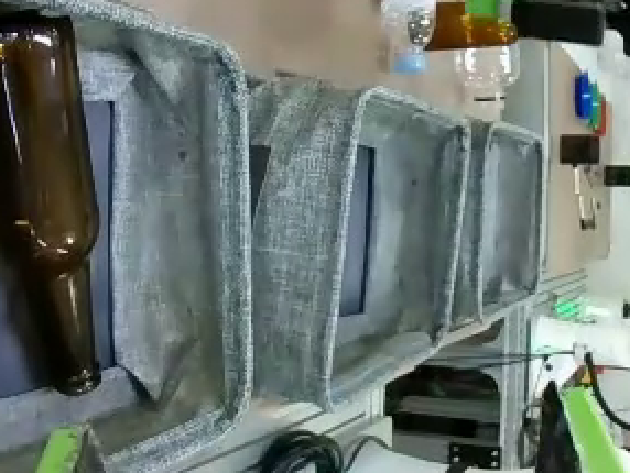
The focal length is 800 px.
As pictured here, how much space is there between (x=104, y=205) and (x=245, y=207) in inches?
3.21

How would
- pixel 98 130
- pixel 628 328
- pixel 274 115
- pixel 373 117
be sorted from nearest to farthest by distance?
pixel 98 130 < pixel 274 115 < pixel 373 117 < pixel 628 328

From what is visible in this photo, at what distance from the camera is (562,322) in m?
2.010

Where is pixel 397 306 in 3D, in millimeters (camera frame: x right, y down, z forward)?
(81, 69, 770)

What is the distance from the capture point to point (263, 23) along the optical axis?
59.9 centimetres

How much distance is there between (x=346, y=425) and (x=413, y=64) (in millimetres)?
520

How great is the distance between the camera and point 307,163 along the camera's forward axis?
49.5 cm

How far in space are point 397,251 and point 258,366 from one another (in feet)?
0.927

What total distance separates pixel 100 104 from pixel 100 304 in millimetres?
115

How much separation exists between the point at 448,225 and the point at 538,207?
1.202 feet

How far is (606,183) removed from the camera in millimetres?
2604

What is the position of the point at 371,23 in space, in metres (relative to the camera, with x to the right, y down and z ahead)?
(0.057, -0.212, 0.771)

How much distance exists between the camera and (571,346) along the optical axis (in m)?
1.982

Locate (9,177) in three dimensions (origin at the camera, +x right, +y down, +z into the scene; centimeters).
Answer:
(-14.2, -2.7, 35.2)

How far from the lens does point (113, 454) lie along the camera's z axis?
1.259 feet

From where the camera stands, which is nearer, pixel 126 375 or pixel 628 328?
pixel 126 375

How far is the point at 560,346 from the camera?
1.986 m

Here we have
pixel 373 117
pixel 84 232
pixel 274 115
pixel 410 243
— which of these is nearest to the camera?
pixel 84 232

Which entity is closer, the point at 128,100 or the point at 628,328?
the point at 128,100

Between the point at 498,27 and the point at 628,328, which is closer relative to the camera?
the point at 498,27

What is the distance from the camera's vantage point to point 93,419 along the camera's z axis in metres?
0.434

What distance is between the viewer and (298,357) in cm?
50.8

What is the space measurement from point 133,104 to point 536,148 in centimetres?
72.9
